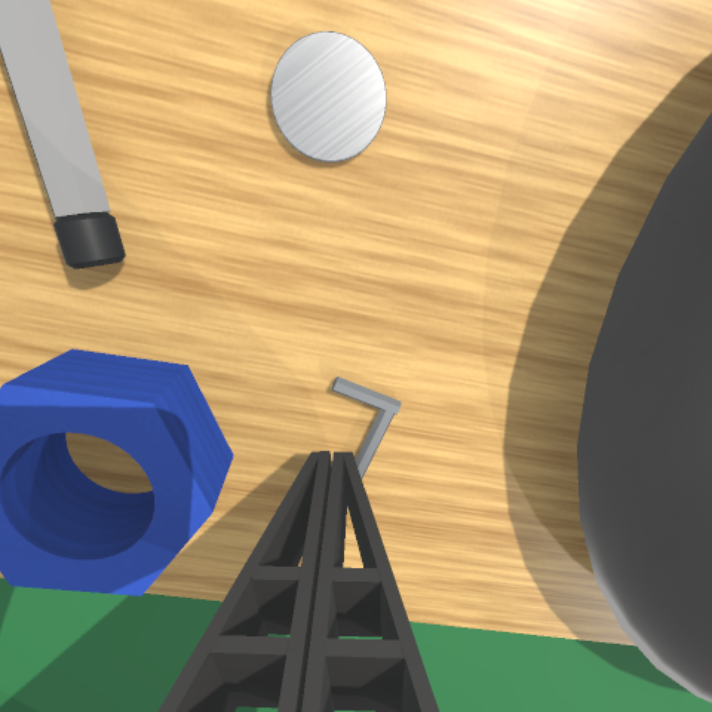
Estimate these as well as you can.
- Report fingertip-to-nut at pixel (66,508) range.
a: 5.3 cm b: 10.1 cm c: 2.7 cm d: 1.4 cm
- a: 5.3 cm
- How should I move, left or right, to get my gripper in line with the spot at pixel (522,349)?
a: left b: right
- b: right
- How far do the arm's fingertips sit from the hex key at pixel (380,422)?
- 1.5 cm.
- find the forward offset of the coin at pixel (328,97) from the fingertips along the gripper's axis
a: 1.2 cm b: 5.6 cm c: 2.6 cm
- c: 2.6 cm
- Looking at the image, how far left or right of the fingertips is the coin at pixel (328,97)?
- Left 0.1 cm.
- how far ahead along the gripper direction is the spot at pixel (423,116)
a: 4.6 cm b: 2.9 cm
- b: 2.9 cm
- Are the gripper fingertips closer than 2 cm to the spot at pixel (315,333)?
a: No b: Yes
- a: No
- What distance is the spot at pixel (522,349) from the camera at?
a: 3.7 cm b: 9.6 cm c: 6.0 cm d: 2.3 cm
- b: 9.6 cm
